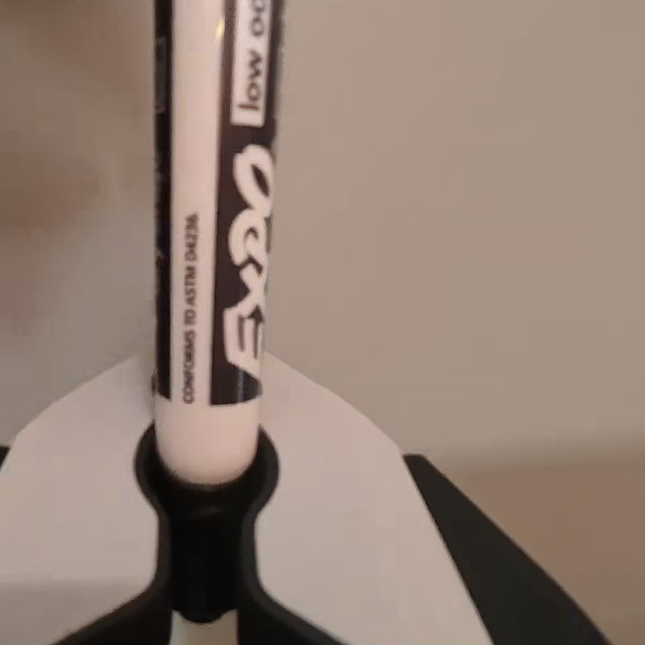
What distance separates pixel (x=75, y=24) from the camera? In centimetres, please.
16.6 centimetres

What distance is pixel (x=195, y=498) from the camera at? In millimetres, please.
89 millimetres

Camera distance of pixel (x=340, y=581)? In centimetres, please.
7.3 centimetres

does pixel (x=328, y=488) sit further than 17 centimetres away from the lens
no

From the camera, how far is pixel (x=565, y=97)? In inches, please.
8.0 inches

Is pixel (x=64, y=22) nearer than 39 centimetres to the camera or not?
yes

